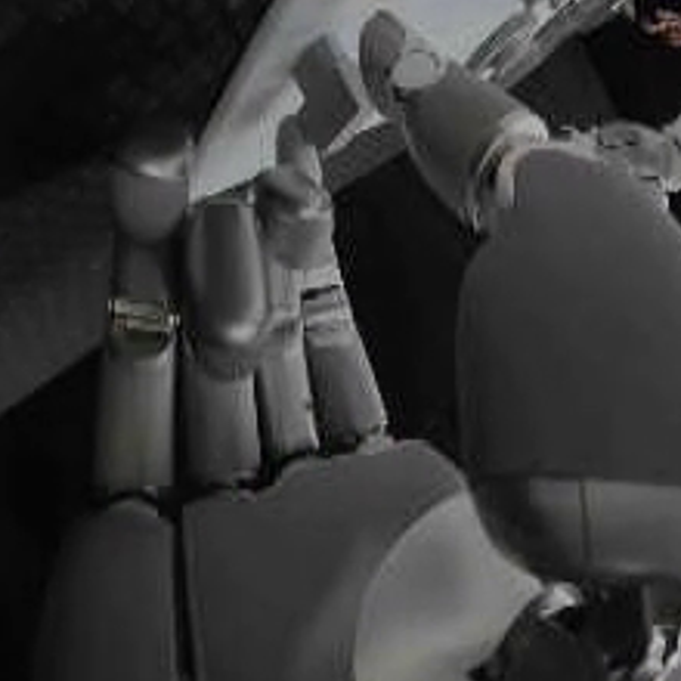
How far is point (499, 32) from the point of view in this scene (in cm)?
23.2

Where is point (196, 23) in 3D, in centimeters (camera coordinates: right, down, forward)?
(-3.5, -5.6, 8.1)

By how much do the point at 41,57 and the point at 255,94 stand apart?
0.226 feet

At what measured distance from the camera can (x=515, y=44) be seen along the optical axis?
23.7cm

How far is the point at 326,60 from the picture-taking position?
0.355ft

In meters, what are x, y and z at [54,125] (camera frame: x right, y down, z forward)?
(-0.066, -0.034, 0.077)

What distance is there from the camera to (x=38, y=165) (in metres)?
0.08

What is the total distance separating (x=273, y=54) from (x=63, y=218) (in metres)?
0.08

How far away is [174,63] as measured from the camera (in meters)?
0.09

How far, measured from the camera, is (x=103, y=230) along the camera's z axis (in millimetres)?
138

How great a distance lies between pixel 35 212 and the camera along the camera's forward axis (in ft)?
0.32

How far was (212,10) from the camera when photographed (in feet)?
0.26

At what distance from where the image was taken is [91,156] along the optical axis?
0.317 feet

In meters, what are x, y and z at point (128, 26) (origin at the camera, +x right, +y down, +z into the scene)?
(-0.045, -0.047, 0.068)
